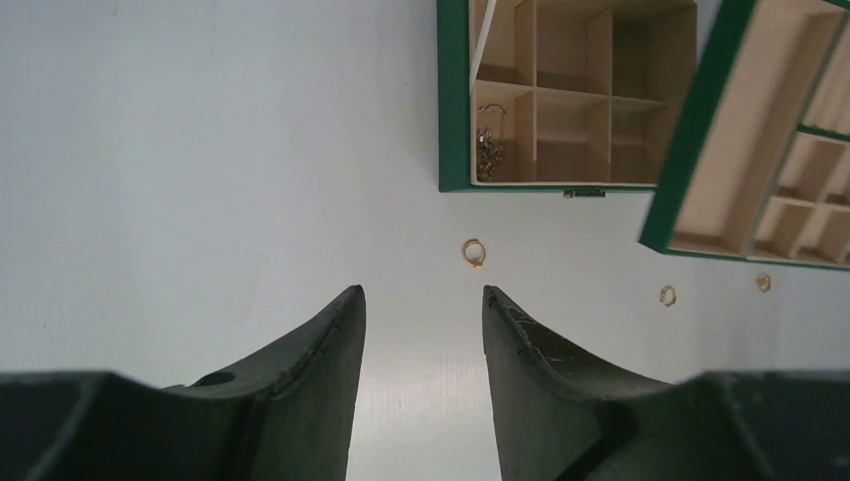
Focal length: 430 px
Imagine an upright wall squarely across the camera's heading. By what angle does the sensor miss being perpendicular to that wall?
19°.

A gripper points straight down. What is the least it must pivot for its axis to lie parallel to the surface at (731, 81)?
72°.

